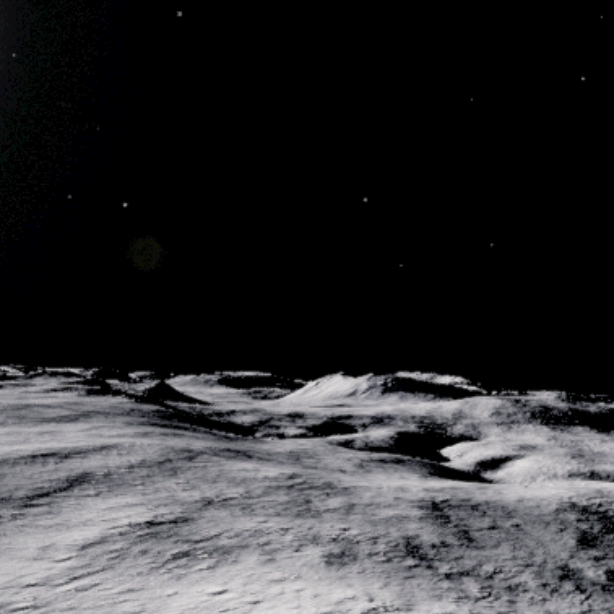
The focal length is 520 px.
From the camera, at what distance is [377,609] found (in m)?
29.4

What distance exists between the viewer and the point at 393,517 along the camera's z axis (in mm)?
54592

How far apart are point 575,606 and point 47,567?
37352 millimetres

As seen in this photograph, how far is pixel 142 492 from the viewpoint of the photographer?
58405 millimetres

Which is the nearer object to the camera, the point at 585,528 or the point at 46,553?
the point at 46,553

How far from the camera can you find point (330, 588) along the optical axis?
33075mm

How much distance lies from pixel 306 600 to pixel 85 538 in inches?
932

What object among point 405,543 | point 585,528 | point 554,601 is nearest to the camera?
point 554,601

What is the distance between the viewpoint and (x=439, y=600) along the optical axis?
33327 millimetres

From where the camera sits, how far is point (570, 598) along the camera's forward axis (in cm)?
3816

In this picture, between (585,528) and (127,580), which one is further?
(585,528)

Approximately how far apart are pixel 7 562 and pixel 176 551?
13.1 metres

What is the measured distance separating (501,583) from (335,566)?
470 inches

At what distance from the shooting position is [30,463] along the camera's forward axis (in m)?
69.7

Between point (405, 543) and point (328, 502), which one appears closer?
point (405, 543)

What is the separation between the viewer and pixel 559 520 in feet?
195

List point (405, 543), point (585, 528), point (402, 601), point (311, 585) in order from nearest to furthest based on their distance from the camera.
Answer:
point (402, 601) → point (311, 585) → point (405, 543) → point (585, 528)

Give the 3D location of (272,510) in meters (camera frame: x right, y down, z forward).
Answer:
(-3.98, 21.83, 53.69)

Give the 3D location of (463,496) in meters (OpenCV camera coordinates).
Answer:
(19.24, 24.61, 68.00)

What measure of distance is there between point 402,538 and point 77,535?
29.3 m

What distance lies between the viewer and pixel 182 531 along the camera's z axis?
1800 inches

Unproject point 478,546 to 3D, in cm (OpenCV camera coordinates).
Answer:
(1481, 2176, 4782)

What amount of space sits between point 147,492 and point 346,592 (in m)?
33.8
